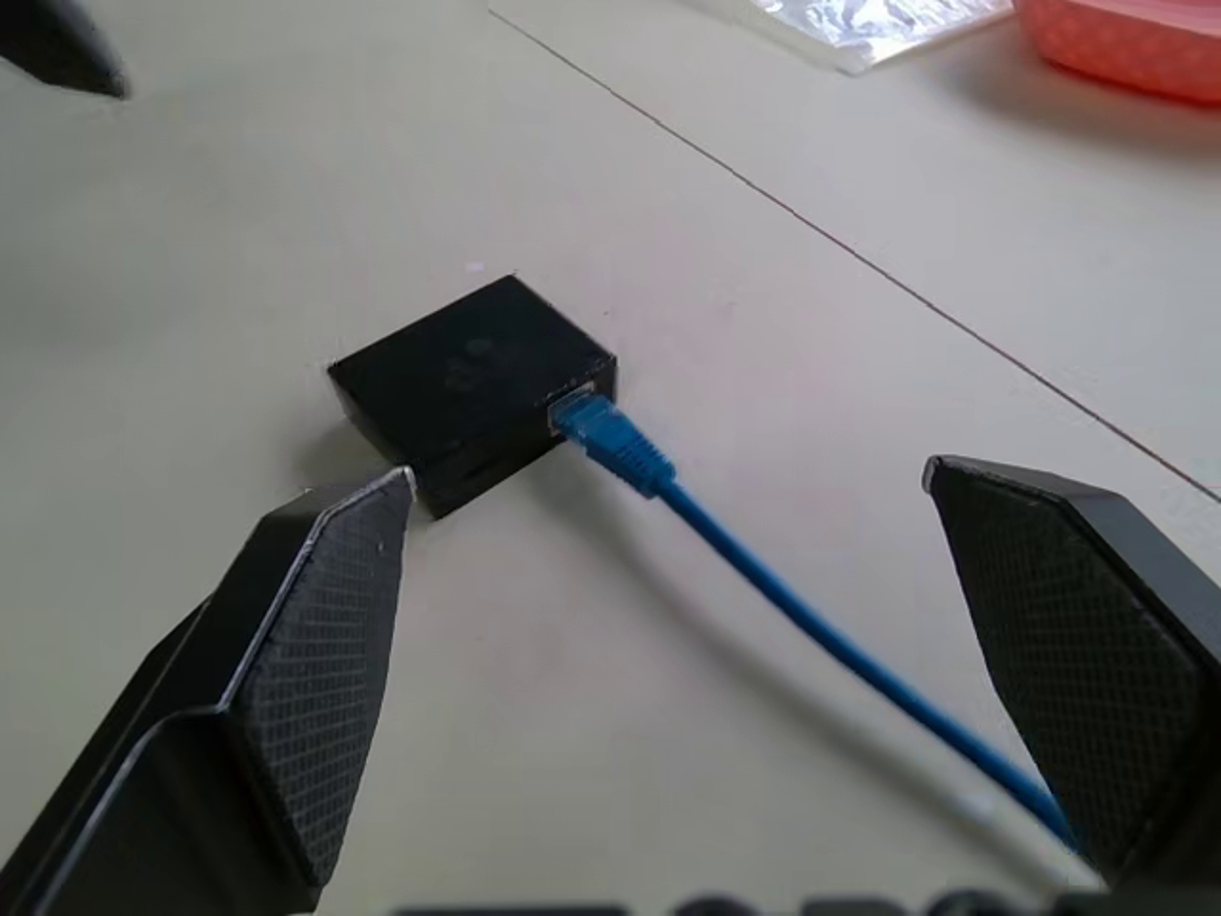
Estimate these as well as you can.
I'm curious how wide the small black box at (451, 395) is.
5.8 cm
